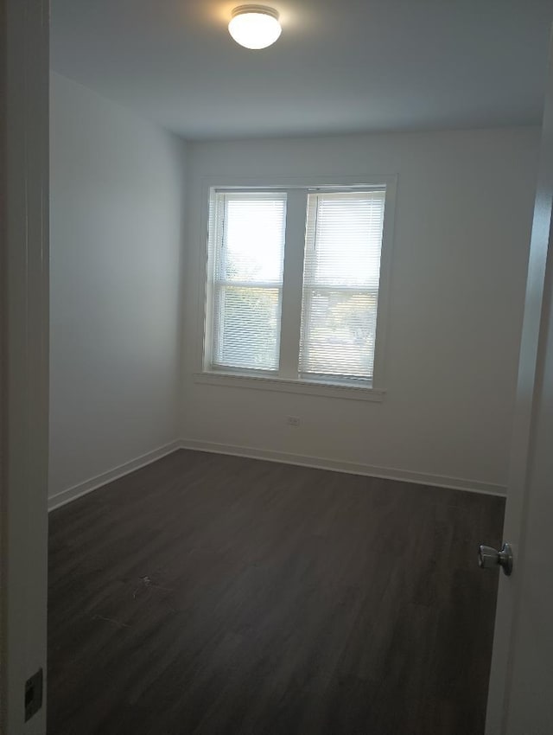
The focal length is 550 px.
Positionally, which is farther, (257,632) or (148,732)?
(257,632)

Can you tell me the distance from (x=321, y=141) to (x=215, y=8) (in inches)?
89.1

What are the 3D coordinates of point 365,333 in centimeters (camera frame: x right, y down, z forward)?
(79, -30, 487)

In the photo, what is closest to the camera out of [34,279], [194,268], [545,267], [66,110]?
[34,279]

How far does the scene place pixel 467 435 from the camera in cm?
459

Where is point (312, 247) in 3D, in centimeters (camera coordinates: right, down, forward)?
(32, -107, 495)

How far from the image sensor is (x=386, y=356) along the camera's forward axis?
4.75 meters

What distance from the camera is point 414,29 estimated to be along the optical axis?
8.90 feet

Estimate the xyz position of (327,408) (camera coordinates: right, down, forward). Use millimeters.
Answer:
(456, 370, 4992)

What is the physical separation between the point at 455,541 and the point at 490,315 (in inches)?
72.2

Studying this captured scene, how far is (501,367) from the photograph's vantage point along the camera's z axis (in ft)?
14.5

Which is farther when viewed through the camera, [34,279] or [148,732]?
[148,732]

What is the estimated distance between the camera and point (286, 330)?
5.07m

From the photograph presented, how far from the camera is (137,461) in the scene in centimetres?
477

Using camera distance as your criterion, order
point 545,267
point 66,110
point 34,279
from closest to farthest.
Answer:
point 34,279, point 545,267, point 66,110

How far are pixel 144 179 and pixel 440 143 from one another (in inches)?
94.5

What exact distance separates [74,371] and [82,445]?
57 cm

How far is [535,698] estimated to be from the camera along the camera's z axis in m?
0.89

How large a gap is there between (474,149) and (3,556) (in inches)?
177

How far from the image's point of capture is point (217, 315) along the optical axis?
5.34 metres

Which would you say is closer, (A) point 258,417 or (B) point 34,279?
(B) point 34,279

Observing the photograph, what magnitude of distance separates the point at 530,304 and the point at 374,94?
2.96 meters

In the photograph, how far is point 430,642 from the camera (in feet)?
8.29
